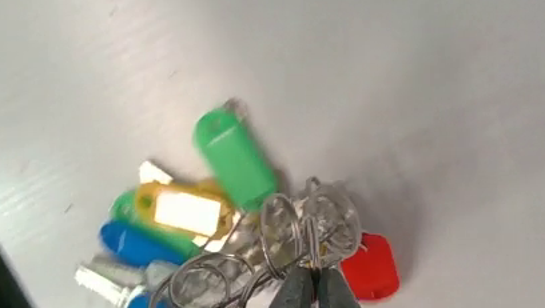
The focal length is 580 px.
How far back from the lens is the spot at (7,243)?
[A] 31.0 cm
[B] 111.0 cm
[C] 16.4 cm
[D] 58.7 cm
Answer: [A] 31.0 cm
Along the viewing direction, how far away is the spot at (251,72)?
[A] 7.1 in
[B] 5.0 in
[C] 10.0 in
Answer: [C] 10.0 in
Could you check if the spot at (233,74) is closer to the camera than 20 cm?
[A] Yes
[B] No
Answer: [B] No
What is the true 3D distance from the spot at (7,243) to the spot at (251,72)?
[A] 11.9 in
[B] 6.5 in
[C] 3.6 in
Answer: [B] 6.5 in
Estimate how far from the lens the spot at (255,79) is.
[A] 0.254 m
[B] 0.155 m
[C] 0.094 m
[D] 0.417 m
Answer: [A] 0.254 m
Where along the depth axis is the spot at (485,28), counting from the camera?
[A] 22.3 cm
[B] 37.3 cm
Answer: [A] 22.3 cm
